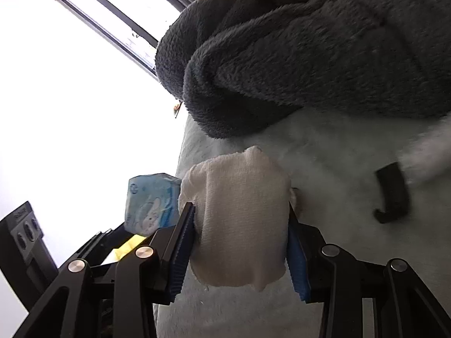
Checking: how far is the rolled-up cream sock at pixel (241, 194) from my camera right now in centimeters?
10.1 cm.
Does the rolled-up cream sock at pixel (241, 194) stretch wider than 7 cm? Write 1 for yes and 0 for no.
0
